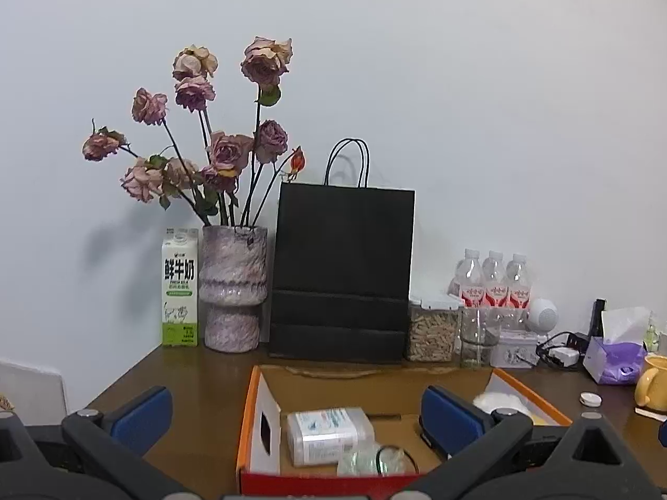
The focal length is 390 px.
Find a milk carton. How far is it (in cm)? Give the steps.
Pixel: (179, 325)
Endpoints: (179, 345), (180, 228)
Apparent size = √((180 − 179)² + (345 − 228)²) = 117 px
True size ≈ 23.1 cm
Distance from the camera = focal length × true size ÷ apparent size = 390 × 23.1 ÷ 117 = 77.0 cm
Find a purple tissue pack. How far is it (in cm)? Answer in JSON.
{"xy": [611, 363], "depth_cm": 57.2}
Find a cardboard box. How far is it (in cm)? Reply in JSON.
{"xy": [389, 396], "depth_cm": 48.8}
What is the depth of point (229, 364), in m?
0.678
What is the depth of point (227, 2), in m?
0.728
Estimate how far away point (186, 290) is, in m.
0.744
